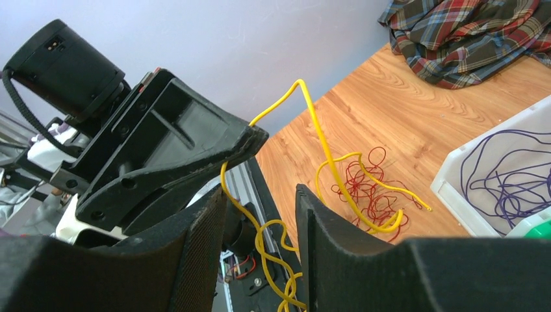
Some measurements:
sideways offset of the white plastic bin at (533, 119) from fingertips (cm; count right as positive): +32
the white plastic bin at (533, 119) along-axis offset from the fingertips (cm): 17
